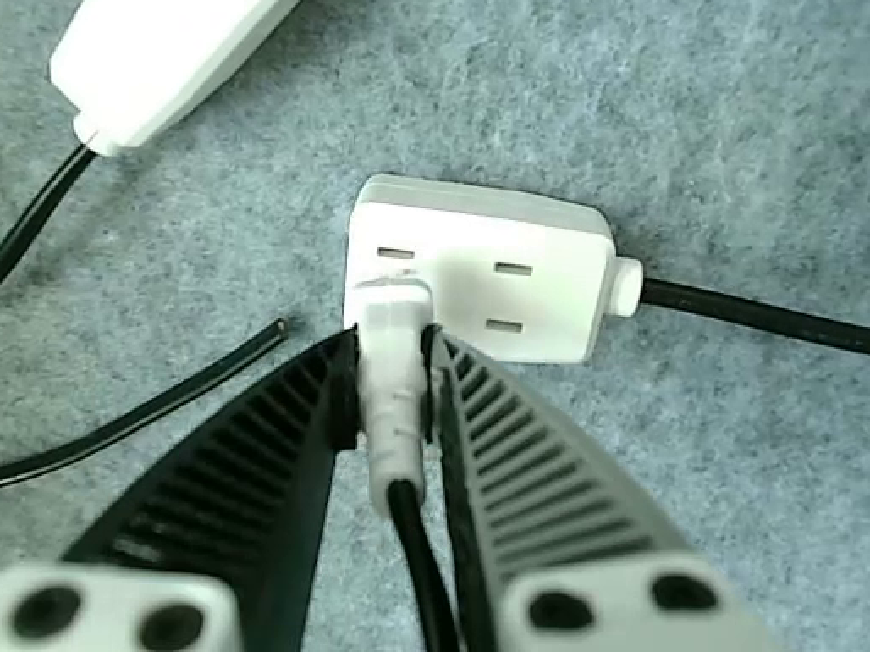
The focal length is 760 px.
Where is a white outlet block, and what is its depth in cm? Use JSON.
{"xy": [523, 271], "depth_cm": 14.9}
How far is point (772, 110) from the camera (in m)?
0.145
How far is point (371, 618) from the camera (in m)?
0.198
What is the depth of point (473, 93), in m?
0.146
